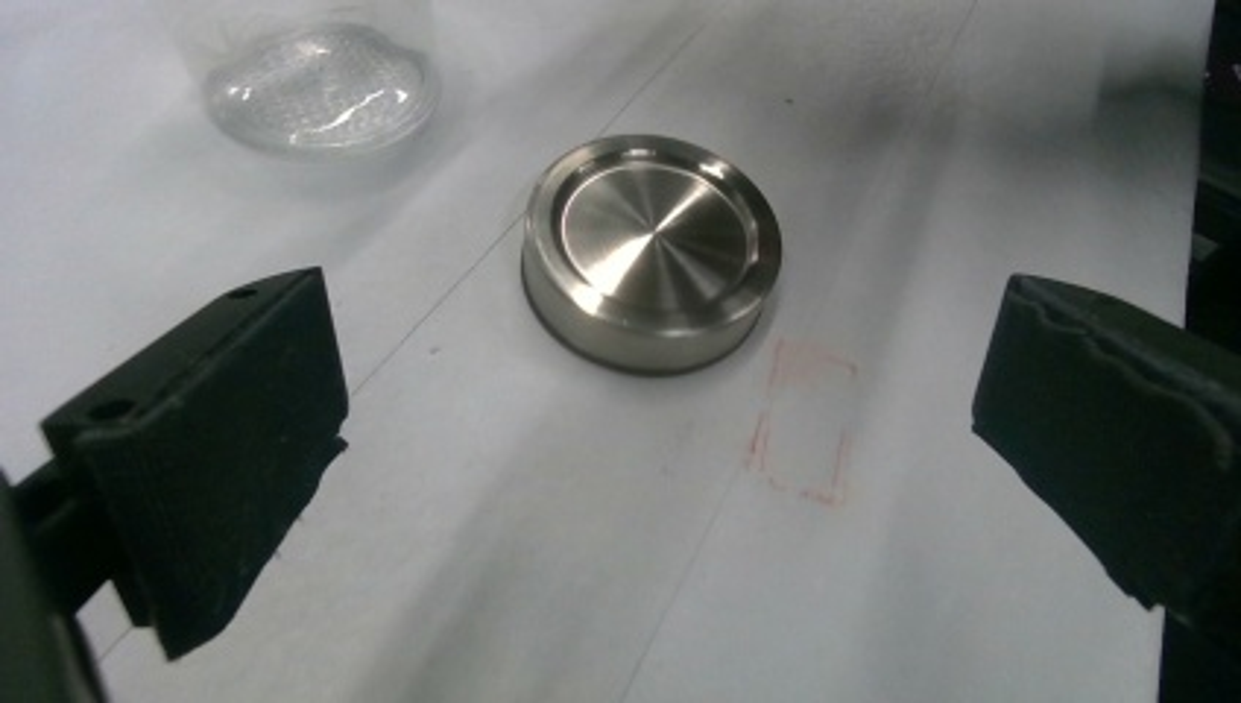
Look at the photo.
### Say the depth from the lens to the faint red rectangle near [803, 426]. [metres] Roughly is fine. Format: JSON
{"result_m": 0.17}

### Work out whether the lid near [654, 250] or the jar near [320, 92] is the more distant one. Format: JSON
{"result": "jar"}

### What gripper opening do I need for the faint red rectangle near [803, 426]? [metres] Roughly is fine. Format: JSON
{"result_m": 0.02}

